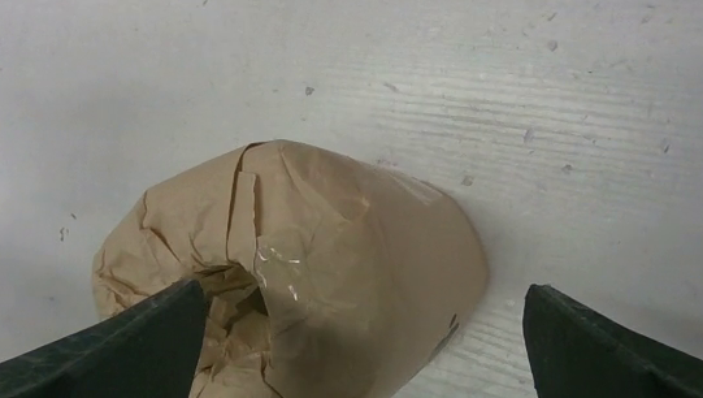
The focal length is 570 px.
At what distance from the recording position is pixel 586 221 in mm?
231

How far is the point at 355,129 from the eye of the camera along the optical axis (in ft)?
0.91

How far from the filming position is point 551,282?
0.24m

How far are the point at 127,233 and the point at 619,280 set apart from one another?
187 millimetres

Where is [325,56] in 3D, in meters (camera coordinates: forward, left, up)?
(0.285, 0.013, 0.071)

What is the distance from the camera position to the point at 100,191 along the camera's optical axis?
35.5cm

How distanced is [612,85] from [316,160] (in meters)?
0.14

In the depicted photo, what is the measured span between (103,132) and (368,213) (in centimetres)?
25.7

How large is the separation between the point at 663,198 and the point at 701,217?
0.01 m

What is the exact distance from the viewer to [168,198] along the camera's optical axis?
0.18 m

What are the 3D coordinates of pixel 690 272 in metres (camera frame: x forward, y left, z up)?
(0.213, -0.133, -0.029)

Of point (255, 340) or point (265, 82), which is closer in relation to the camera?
point (255, 340)

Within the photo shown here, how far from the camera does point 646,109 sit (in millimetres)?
221

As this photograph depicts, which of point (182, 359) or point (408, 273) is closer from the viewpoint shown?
point (182, 359)

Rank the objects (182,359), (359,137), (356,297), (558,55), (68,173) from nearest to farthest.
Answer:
1. (182,359)
2. (356,297)
3. (558,55)
4. (359,137)
5. (68,173)

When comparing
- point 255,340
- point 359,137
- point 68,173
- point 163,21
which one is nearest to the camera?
point 255,340

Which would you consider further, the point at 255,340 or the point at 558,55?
the point at 558,55

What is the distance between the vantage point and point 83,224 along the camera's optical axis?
363 mm

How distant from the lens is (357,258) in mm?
151

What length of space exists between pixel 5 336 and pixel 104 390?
375 mm

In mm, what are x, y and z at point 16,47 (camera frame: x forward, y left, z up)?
(390, 225, 101)

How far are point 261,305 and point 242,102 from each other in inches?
5.64

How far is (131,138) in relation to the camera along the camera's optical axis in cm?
34.4
